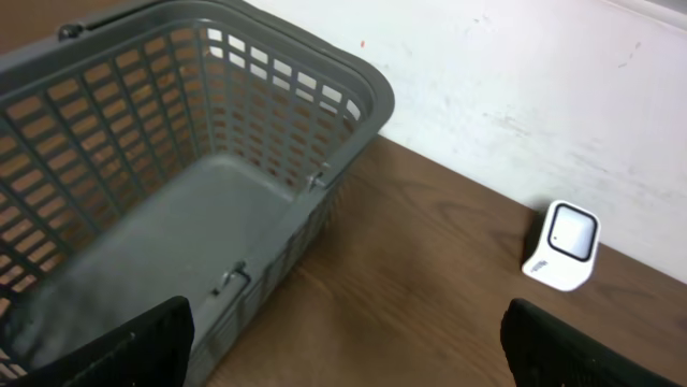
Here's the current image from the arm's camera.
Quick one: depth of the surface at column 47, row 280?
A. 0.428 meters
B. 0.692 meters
A. 0.428 meters
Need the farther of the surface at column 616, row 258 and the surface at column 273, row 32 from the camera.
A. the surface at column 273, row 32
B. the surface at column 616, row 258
B. the surface at column 616, row 258
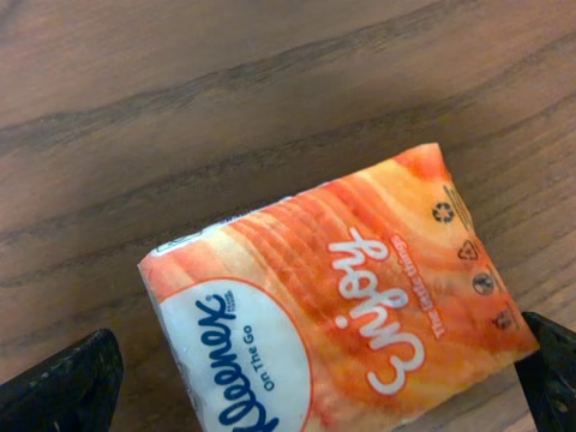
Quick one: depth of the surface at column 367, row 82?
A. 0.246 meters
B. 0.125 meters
B. 0.125 meters
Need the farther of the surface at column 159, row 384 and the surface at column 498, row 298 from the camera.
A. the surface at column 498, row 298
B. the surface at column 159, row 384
B. the surface at column 159, row 384
